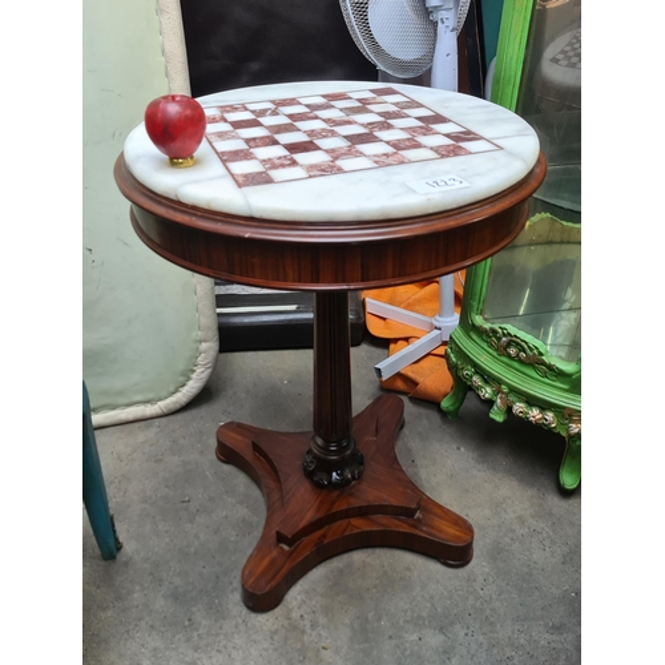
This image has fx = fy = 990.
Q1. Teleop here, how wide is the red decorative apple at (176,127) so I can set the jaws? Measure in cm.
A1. 8.1

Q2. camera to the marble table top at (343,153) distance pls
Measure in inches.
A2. 56.7

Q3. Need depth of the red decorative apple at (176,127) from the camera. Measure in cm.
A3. 134.0

